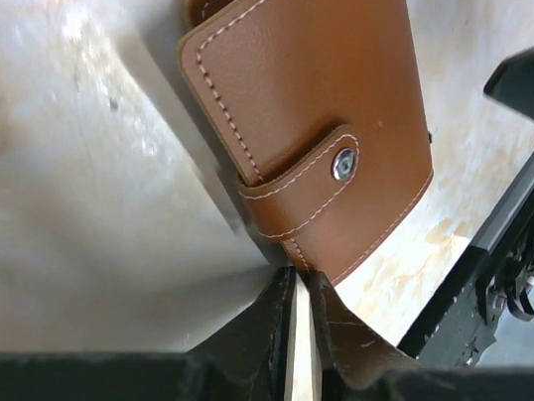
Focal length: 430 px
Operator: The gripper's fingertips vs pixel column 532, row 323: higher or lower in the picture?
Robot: higher
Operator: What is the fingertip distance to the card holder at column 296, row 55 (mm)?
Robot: ~76 millimetres
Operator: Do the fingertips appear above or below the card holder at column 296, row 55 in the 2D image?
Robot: below
